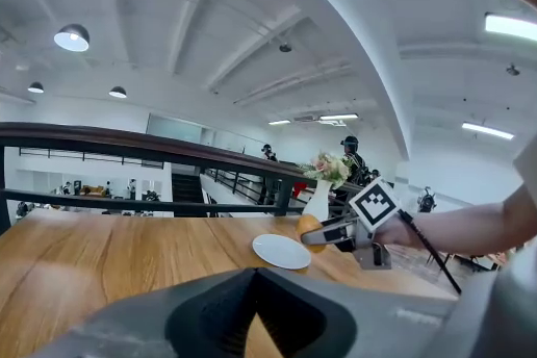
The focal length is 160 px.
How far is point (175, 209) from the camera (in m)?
0.545
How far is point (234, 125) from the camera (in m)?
6.154
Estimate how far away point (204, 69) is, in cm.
418.8
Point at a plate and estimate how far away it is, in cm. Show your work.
Pixel: (280, 251)
Endpoints: (252, 242), (310, 261)
Size in pixels = sqrt((310 - 252)**2 + (261 - 242)**2) = 61 px
Physical size ~ 15.5 cm
Depth = focal length * physical size / size in pixels = 160 * 15.5 / 61 = 40.7 cm
